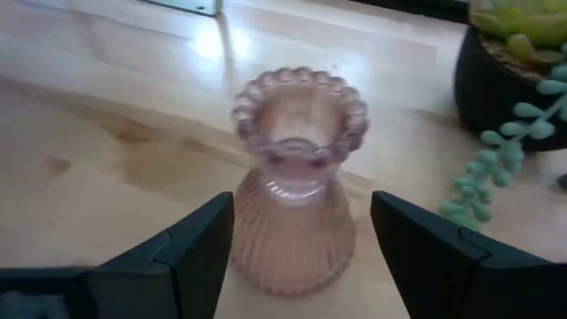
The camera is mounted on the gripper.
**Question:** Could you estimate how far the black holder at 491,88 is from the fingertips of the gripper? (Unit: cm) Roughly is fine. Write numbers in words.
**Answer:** thirteen centimetres

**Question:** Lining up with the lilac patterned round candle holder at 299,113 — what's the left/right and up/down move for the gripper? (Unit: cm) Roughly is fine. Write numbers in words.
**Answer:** left zero centimetres, then up four centimetres

